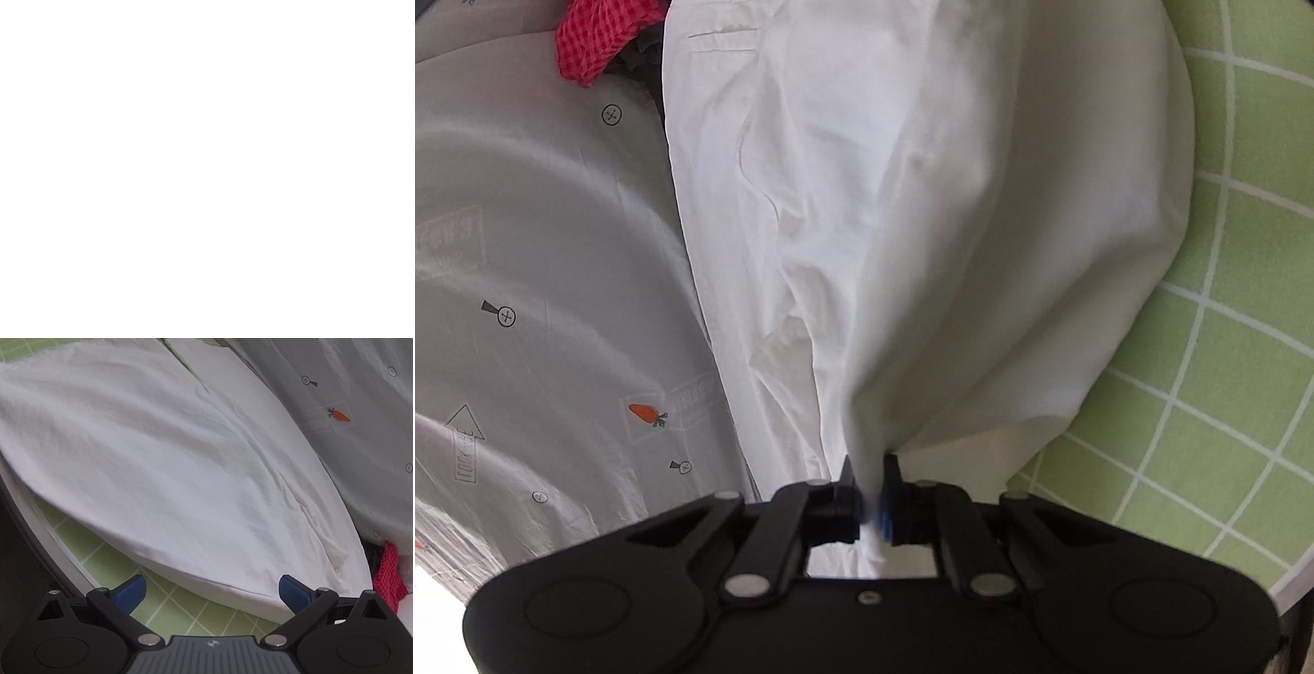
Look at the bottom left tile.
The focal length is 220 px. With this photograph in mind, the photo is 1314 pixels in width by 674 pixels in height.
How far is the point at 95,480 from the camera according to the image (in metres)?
0.17

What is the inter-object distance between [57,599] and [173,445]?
20.9 cm

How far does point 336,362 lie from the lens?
1.350 feet

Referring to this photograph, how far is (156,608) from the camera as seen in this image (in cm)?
17.4

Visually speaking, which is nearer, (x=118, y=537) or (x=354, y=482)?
(x=118, y=537)

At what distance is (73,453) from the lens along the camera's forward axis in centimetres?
17.0

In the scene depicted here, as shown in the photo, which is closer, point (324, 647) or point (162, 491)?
point (324, 647)

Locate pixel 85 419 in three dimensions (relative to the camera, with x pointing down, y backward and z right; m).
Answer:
(-0.094, -0.187, -0.127)

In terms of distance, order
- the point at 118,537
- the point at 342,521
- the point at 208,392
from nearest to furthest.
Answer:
the point at 118,537 → the point at 208,392 → the point at 342,521

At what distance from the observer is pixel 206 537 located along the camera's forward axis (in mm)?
222

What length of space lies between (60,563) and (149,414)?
0.19 meters

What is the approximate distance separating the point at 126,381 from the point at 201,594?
27.7 cm

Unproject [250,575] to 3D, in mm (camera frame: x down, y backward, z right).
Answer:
(80, -237, 51)

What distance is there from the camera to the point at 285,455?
1.367ft

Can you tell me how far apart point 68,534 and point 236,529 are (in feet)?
0.60

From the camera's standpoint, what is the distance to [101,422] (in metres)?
0.20

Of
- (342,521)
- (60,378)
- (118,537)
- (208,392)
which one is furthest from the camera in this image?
(342,521)

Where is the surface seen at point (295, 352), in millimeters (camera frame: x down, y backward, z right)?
(-461, -470, 253)

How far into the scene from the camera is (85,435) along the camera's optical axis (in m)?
0.18

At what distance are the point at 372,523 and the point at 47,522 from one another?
32.57 inches

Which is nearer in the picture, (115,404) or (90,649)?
(90,649)

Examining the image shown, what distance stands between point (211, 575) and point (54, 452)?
195mm

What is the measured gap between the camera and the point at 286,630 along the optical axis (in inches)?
2.37
